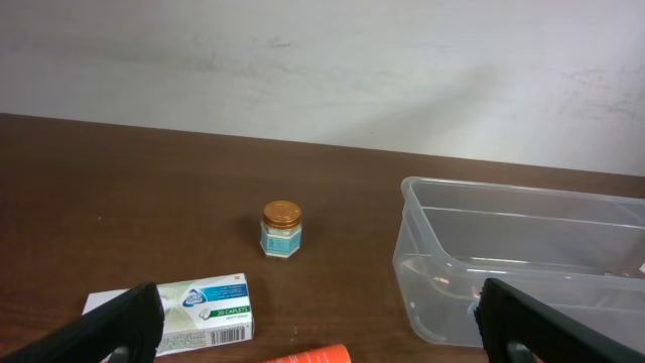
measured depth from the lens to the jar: 33 centimetres
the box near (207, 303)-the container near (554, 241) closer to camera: the box
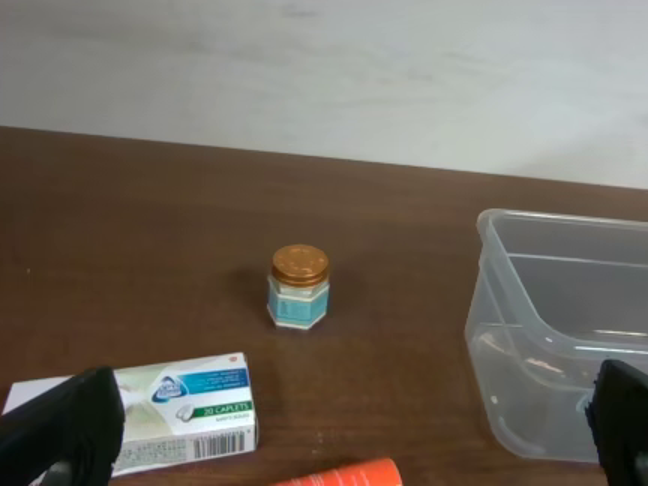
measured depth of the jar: 34 centimetres
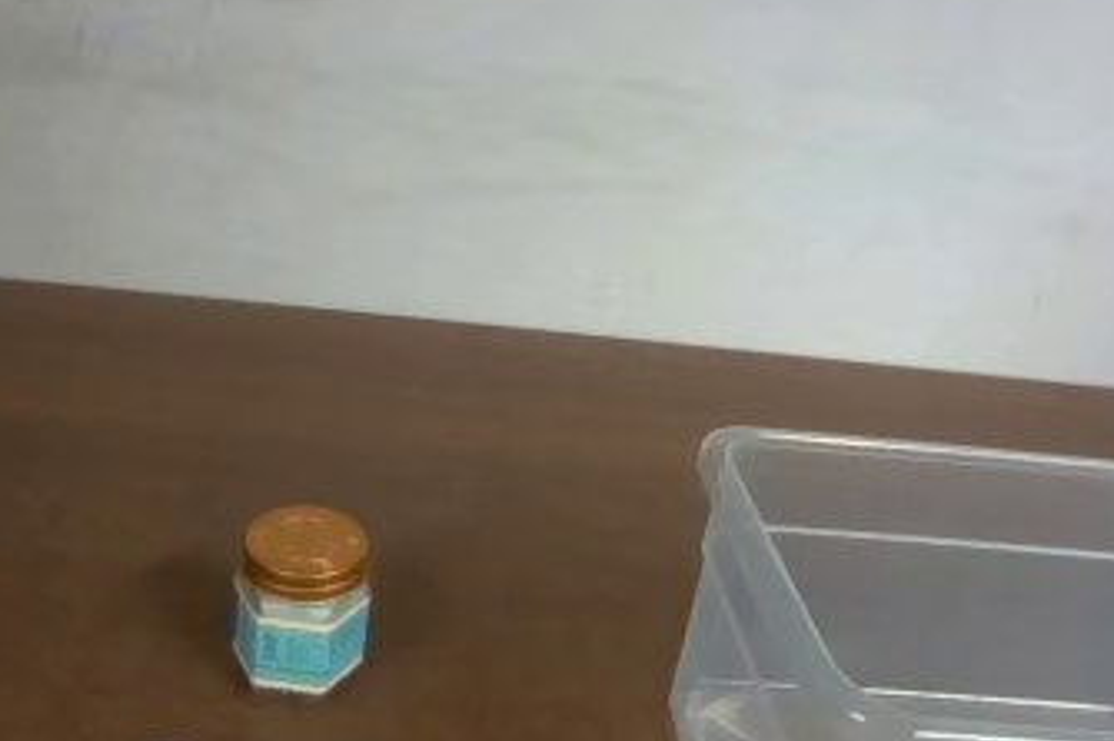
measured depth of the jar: 34 centimetres
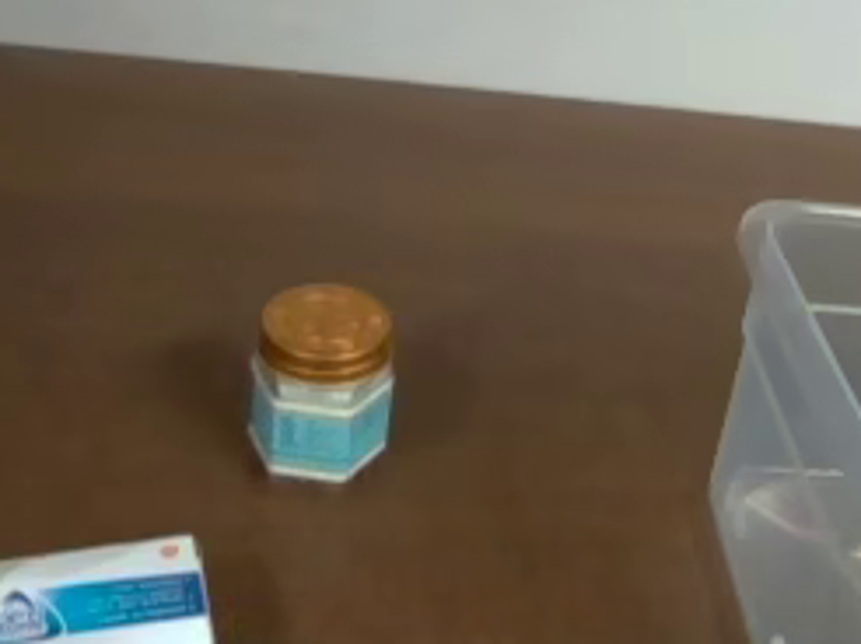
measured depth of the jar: 34 centimetres
